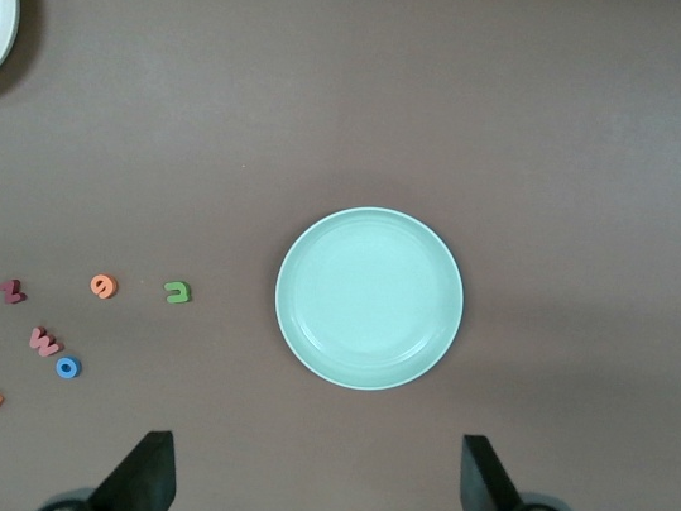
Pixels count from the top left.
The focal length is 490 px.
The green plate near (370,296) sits 21.0in from the camera.
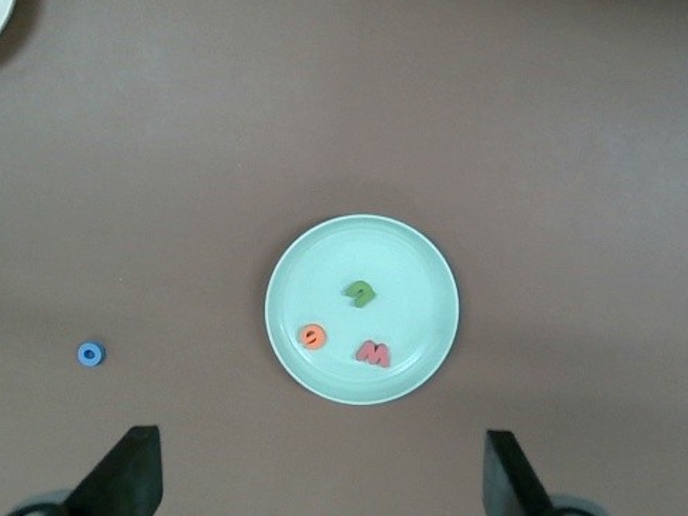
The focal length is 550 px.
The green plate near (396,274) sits 22.7in from the camera.
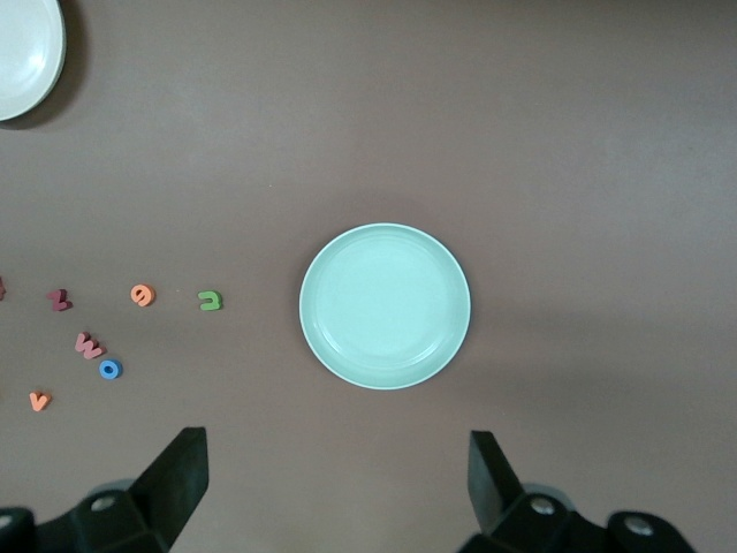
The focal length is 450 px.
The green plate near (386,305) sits 21.1in from the camera.
